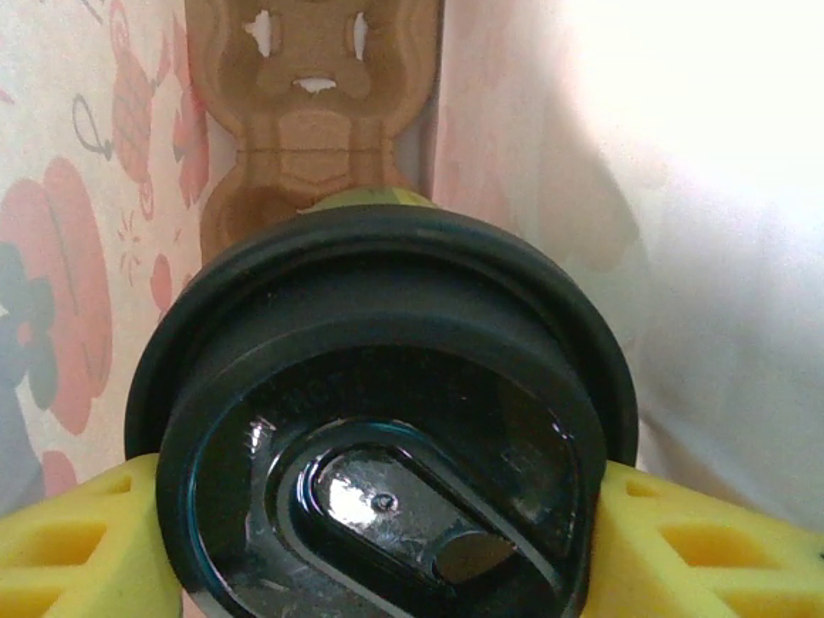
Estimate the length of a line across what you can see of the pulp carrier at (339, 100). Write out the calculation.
Real size ≈ 10.2 cm
Edge pixels: (201, 100), (426, 100)
Size in the image = 426 − 201 = 225 px
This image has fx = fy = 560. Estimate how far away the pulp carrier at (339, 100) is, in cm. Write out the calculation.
Distance from the camera = focal length × real size / size in the image = 560 × 10.2 / 225 = 25.4 cm
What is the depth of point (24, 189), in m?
0.10
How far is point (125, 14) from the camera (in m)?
0.16
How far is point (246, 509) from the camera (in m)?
0.08
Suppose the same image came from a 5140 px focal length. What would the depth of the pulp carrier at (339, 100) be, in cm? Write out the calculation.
Distance from the camera = focal length × real size / size in the image = 5140 × 10.2 / 225 = 233.0 cm
